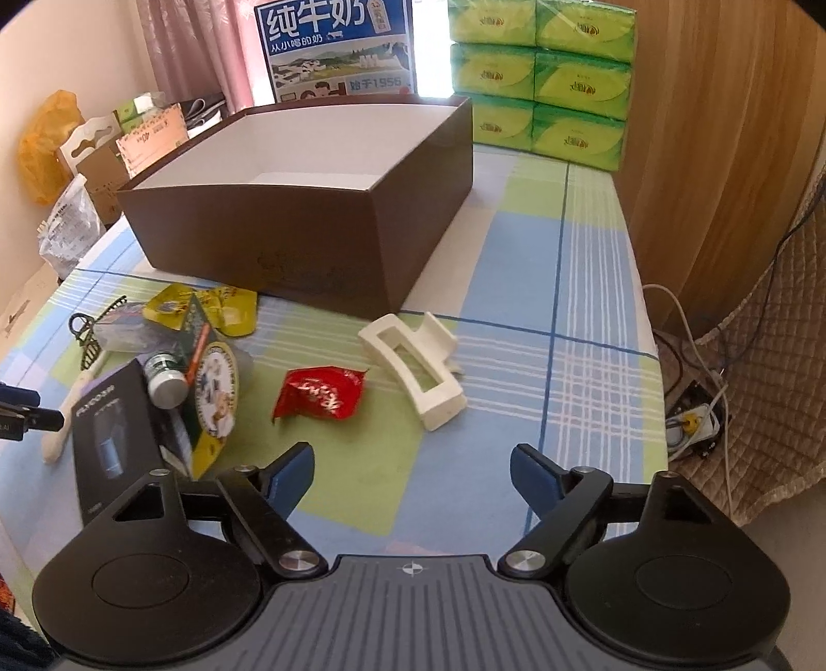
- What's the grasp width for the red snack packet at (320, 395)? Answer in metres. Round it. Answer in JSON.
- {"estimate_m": 0.03}
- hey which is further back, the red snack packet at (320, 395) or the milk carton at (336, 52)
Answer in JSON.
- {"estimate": "milk carton"}
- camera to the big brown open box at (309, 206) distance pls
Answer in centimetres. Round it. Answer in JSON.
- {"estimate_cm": 24}
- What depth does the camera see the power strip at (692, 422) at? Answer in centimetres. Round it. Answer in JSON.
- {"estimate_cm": 47}
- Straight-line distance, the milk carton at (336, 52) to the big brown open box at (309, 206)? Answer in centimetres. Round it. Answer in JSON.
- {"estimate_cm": 39}
